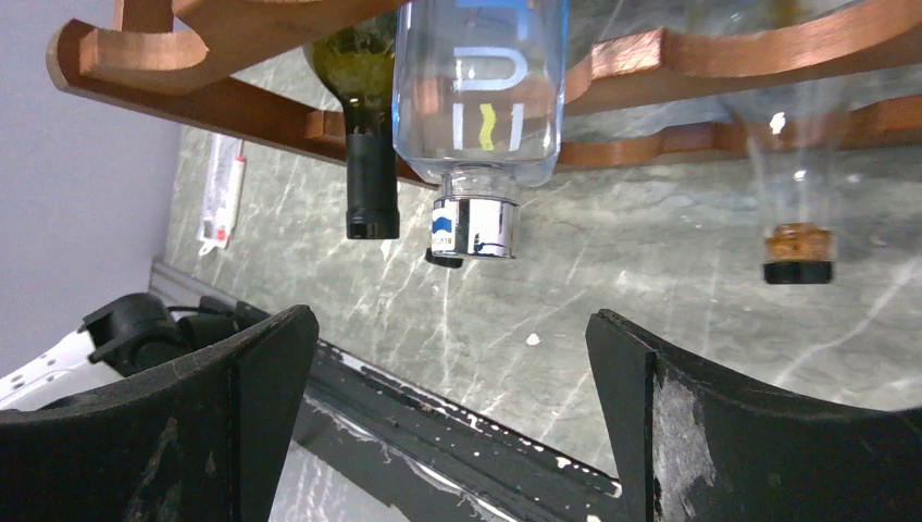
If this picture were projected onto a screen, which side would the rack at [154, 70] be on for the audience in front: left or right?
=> left
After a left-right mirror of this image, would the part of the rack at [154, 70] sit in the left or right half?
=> right
